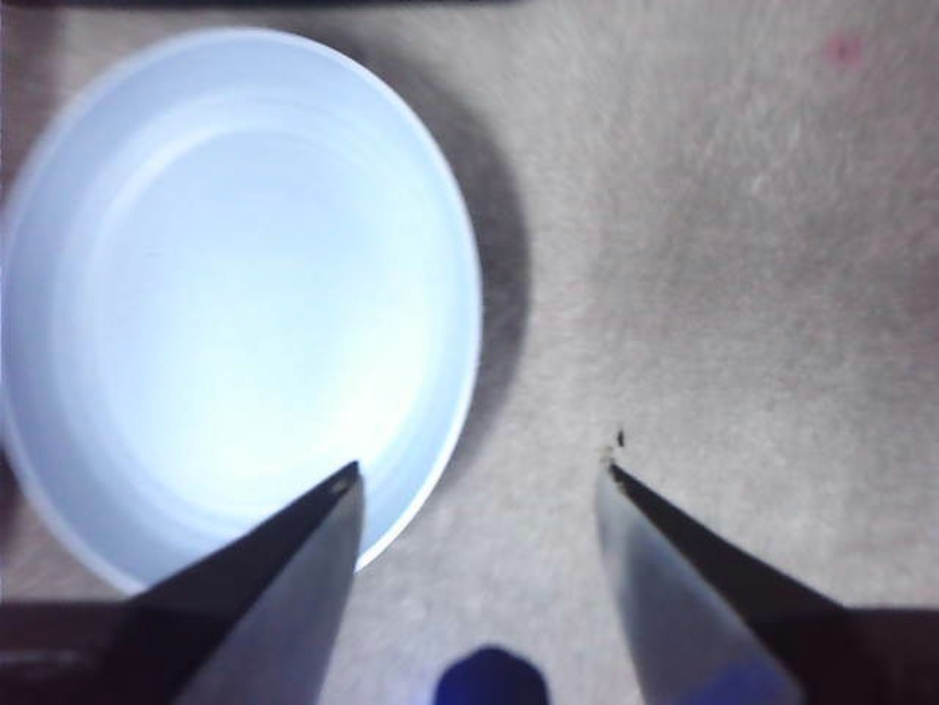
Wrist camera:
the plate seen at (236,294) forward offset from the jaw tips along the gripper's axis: 0.15 m
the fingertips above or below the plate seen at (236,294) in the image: below
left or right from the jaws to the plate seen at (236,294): left
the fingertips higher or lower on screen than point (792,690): higher
